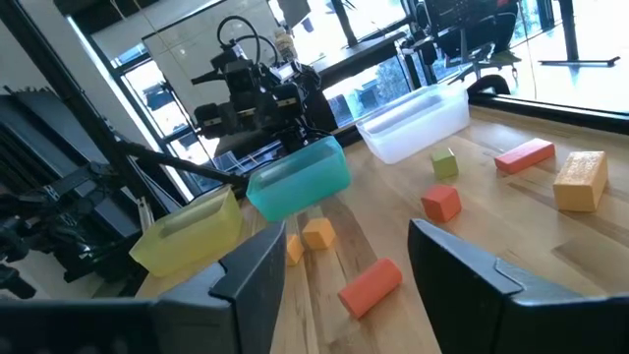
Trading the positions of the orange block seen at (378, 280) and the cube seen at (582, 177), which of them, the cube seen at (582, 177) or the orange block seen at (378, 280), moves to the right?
the orange block
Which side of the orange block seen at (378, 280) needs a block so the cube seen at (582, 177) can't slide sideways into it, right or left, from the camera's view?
right
